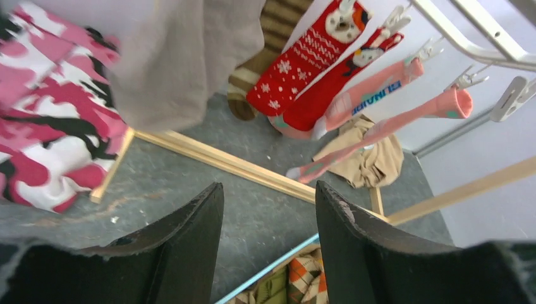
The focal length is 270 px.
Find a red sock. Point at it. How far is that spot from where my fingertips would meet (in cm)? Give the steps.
Where the fingertips would meet: pixel (268, 187), depth ≈ 14.9 cm
Red sock: pixel (313, 53), depth ≈ 42.5 cm
Forward = object depth - fingertip depth = 42.5 - 14.9 = 27.6 cm
Right of the fingertips ≈ 6.6 cm
Down from the fingertips ≈ -17.3 cm
Distance = sqrt(forward^2 + right^2 + down^2) = sqrt(27.6^2 + 6.6^2 + (-17.3)^2) = 33.2 cm
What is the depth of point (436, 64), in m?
0.679
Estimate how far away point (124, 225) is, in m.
0.405
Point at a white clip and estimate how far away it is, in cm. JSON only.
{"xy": [466, 80], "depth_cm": 34.6}
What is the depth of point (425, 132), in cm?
92.5
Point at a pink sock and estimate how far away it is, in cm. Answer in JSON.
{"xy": [449, 106], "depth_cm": 35.3}
